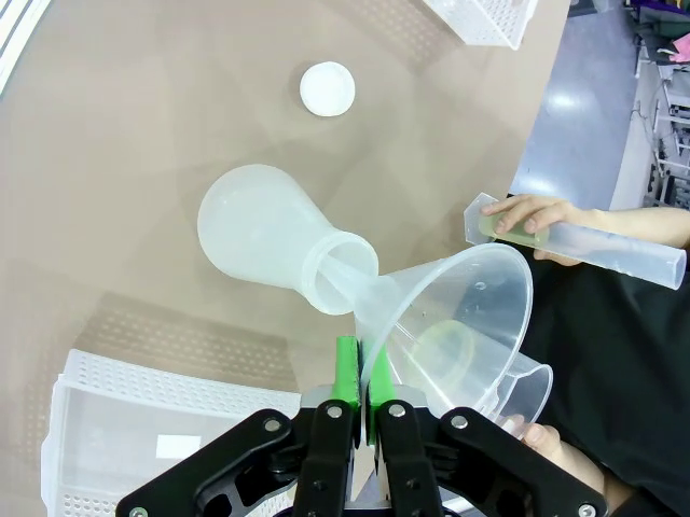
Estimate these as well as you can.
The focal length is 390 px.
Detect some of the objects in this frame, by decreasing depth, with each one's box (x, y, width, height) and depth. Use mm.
1. white bottle cap: [300, 61, 56, 55], 348 mm
2. white plastic basket: [41, 350, 259, 167], 325 mm

